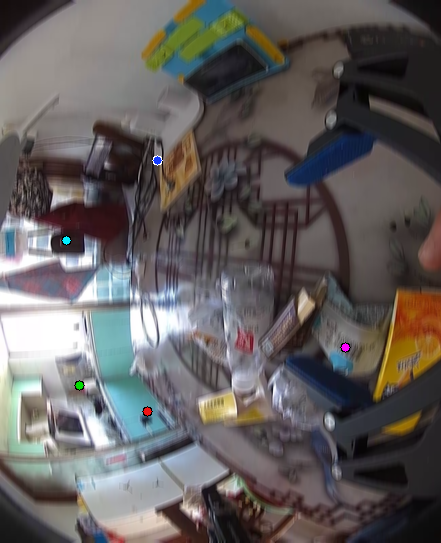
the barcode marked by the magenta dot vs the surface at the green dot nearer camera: the barcode marked by the magenta dot
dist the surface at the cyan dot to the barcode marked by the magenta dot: 1112mm
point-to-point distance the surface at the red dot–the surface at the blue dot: 2422mm
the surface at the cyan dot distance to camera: 783mm
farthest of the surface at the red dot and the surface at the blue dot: the surface at the red dot
